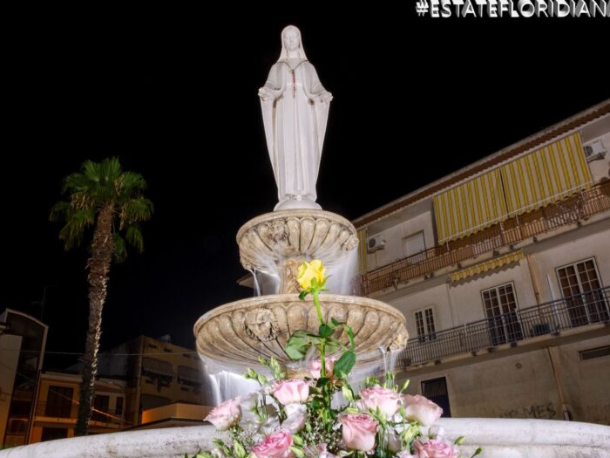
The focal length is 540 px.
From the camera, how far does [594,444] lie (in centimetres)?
312

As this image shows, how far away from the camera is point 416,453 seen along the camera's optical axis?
1384 mm

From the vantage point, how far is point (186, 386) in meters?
45.4

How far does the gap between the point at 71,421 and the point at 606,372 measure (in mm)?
30656

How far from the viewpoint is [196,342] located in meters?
5.17

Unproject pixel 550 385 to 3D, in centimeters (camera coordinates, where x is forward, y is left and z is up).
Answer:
(1786, -817, -519)

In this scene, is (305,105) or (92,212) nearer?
(305,105)

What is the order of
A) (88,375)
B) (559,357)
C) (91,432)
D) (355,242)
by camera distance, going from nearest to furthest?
(355,242)
(88,375)
(559,357)
(91,432)

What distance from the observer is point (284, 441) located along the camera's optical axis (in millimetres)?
1270

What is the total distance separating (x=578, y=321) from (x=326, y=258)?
15.9 meters

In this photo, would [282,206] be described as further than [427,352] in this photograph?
No

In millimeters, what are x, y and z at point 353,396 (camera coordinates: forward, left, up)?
(1544, -139, -481)

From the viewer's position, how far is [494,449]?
286 cm

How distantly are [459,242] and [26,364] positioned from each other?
2716 centimetres

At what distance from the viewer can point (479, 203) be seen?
22262mm

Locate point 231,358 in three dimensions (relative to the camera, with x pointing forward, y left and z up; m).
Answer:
(5.37, 0.74, -1.30)

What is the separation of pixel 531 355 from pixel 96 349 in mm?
14306

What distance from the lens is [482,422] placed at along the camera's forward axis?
2.85 meters

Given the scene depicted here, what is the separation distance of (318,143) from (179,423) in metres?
9.75

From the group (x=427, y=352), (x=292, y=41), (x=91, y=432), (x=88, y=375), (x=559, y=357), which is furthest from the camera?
(x=91, y=432)

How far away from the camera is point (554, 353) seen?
59.2 ft

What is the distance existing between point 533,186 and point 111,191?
615 inches
